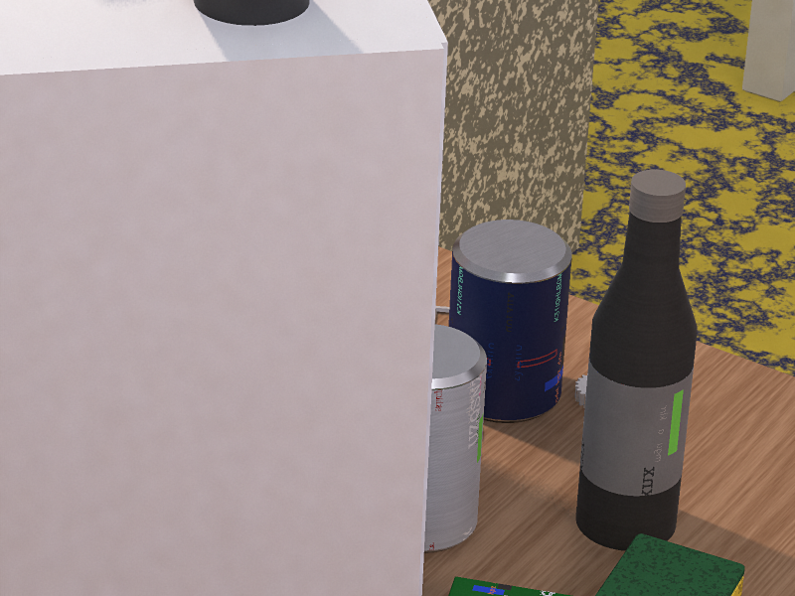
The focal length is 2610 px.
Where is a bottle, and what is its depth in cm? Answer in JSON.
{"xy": [639, 377], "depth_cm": 146.7}
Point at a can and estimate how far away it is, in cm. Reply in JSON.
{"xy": [514, 312], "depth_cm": 159.3}
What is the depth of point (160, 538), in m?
1.28
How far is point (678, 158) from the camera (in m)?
3.51
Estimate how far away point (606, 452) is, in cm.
150.1
